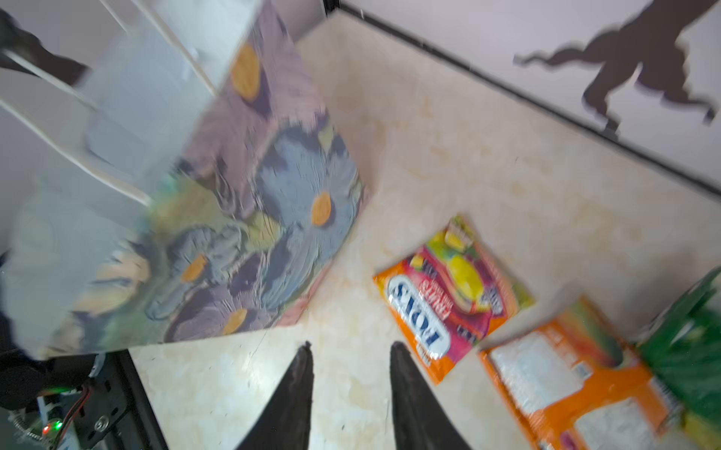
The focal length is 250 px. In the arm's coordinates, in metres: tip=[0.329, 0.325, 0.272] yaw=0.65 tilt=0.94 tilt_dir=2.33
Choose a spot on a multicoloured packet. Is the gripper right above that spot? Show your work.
Multicoloured packet: at (451, 296)
Spot straight below the gripper: (378, 351)
Offset right in the picture ~ 0.094 m
Offset up in the picture ~ 0.056 m
Picture right, in the arm's axes = (cos(yaw), sin(yaw)) = (cos(0.65), sin(0.65)) = (0.796, 0.605)
Picture up, in the arm's axes = (-sin(yaw), cos(yaw)) = (-0.605, 0.796)
Move = offset right * picture right + offset up * picture up = 0.094 * (0.796, 0.605) + 0.056 * (-0.605, 0.796) = (0.041, 0.101) m
Goal = tip + move = (0.329, 0.325) + (0.041, 0.101) = (0.370, 0.426) m
Length of the move = sqrt(0.041**2 + 0.101**2) = 0.109 m
Lined up (within 0.02 m)? 0.109 >= 0.02, so no
